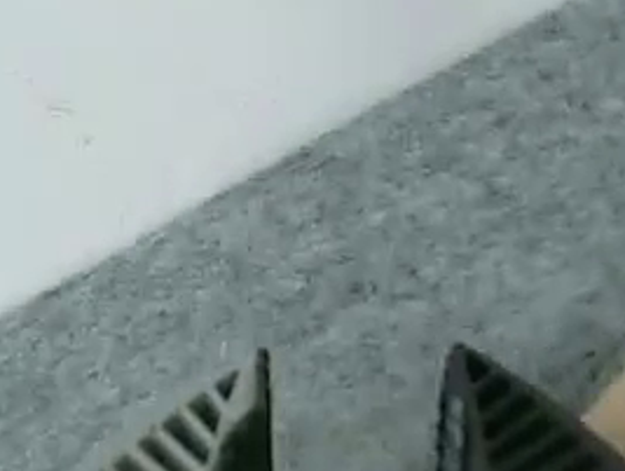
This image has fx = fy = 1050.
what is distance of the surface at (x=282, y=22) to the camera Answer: 9.3 in
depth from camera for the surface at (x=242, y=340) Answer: 8.8 in
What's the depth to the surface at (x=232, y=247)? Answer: 9.5 in
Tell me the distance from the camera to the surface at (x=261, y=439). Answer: 4.8 in
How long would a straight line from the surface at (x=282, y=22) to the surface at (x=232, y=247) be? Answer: 2.0 in
